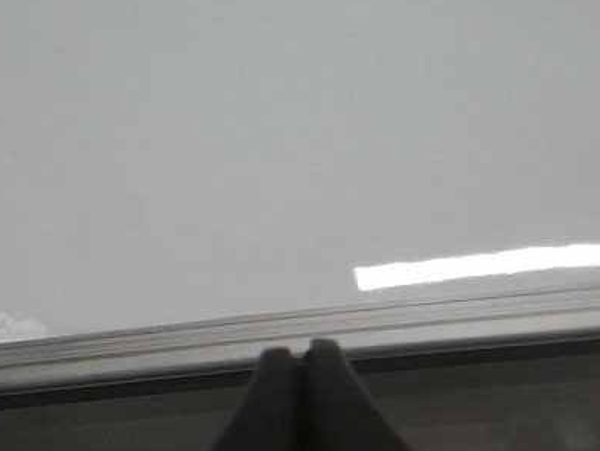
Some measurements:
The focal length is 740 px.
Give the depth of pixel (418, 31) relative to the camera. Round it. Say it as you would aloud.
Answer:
Thirty centimetres.
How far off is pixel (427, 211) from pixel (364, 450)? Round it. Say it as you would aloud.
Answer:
Twenty-two centimetres.
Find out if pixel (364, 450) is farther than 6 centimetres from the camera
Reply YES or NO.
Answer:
YES.
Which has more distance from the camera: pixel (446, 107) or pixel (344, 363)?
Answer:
Pixel (446, 107).
